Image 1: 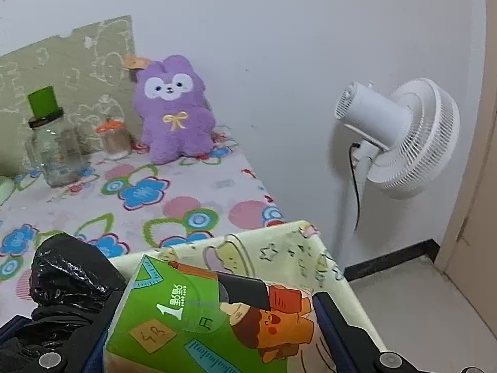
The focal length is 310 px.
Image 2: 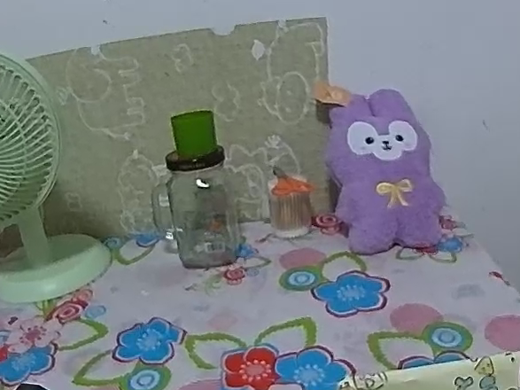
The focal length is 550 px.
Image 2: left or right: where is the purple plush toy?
right
